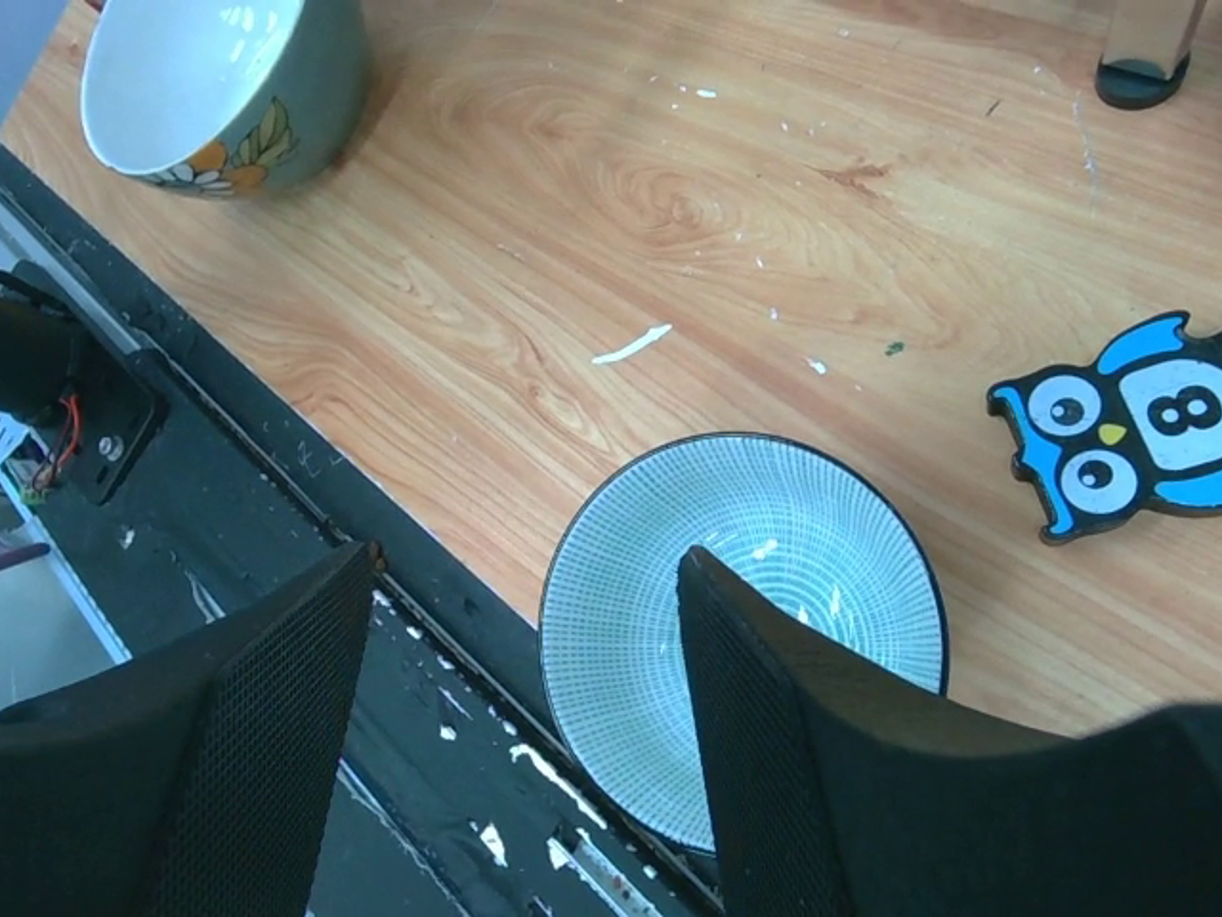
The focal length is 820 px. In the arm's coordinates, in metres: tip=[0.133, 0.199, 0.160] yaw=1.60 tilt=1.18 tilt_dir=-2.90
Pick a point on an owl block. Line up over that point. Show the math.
Owl block: pixel (1150, 430)
Spot straight below the gripper: (745, 614)
Error right in the picture: about 0.118 m
Error up in the picture: about 0.044 m
Picture right, in the arm's axes = (cos(yaw), sin(yaw)) = (cos(1.60), sin(1.60)) = (-0.029, 1.000)
Picture up, in the arm's axes = (-sin(yaw), cos(yaw)) = (-1.000, -0.029)
Move = error right * picture right + error up * picture up = 0.118 * (-0.029, 1.000) + 0.044 * (-1.000, -0.029) = (-0.047, 0.117) m
Goal = tip + move = (0.133, 0.199) + (-0.047, 0.117) = (0.086, 0.316) m
Length of the move = sqrt((-0.047)^2 + 0.117^2) = 0.126 m
Lined up already (within 0.02 m)? 0.126 >= 0.02, so no
